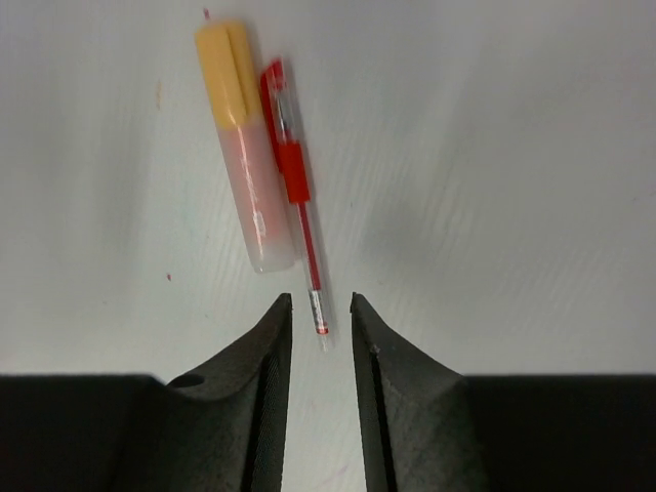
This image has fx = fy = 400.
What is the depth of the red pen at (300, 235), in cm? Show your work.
Physical size ≈ 13.7 cm
Opposite edges: (272, 62), (317, 332)
Size in the image = √((317 − 272)² + (332 − 62)²) = 274 px
Depth = focal length × physical size ÷ size in the image = 400 × 13.7 ÷ 274 = 20.0 cm
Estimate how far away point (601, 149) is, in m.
0.174
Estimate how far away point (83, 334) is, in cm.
25.1
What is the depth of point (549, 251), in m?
0.191
